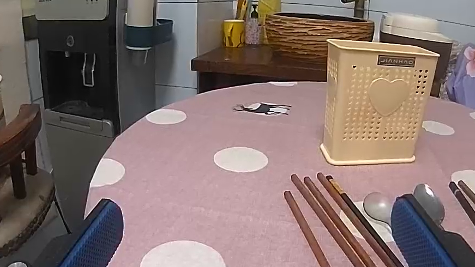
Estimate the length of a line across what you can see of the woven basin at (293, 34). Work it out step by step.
Real size ≈ 13.9 cm
Edge pixels: (317, 58), (320, 14)
Apparent size = sqrt((320 - 317)^2 + (58 - 14)^2) = 44 px
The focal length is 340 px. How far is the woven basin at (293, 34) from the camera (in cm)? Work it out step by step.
Distance = focal length * real size / apparent size = 340 * 13.9 / 44 = 107.4 cm
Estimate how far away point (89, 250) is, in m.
0.081
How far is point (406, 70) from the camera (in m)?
0.391
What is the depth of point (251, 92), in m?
0.733
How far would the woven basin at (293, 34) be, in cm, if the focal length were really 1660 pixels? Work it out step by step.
Distance = focal length * real size / apparent size = 1660 * 13.9 / 44 = 524.4 cm
